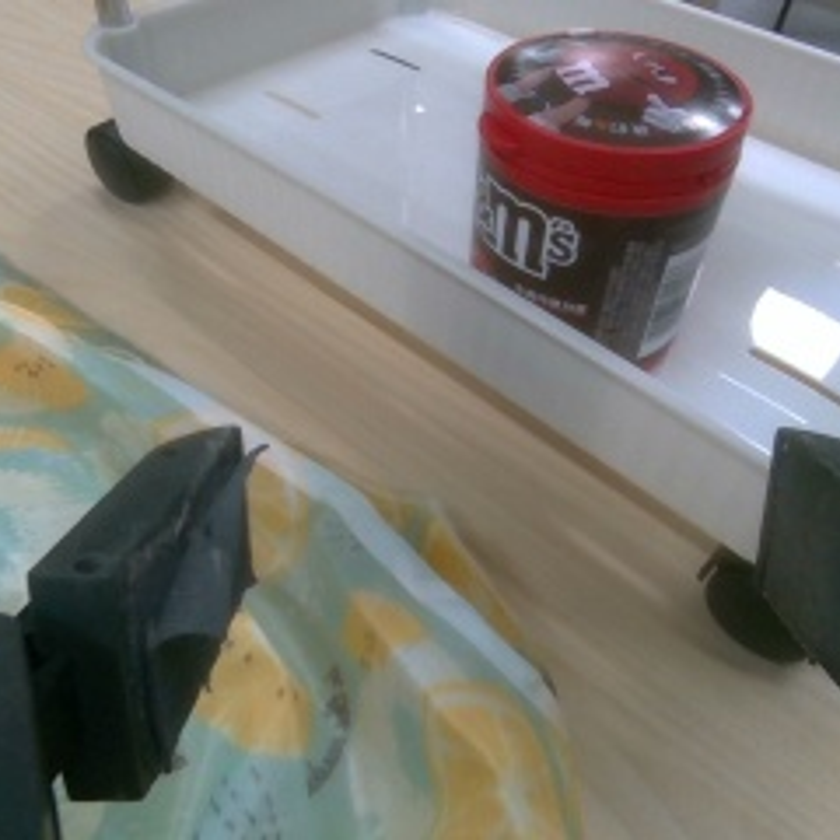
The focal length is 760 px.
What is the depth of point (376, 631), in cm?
14.9
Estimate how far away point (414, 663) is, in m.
0.144
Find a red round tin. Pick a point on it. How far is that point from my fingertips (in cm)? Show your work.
Where the fingertips would meet: pixel (493, 464), depth ≈ 11.2 cm
Red round tin: pixel (617, 113), depth ≈ 17.4 cm
Forward = object depth - fingertip depth = 17.4 - 11.2 = 6.2 cm
Right of the fingertips ≈ 3.4 cm
Down from the fingertips ≈ -7.7 cm
Distance = √(forward² + right² + down²) = √(6.2² + 3.4² + (-7.7)²) = 10.5 cm
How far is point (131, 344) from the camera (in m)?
0.279
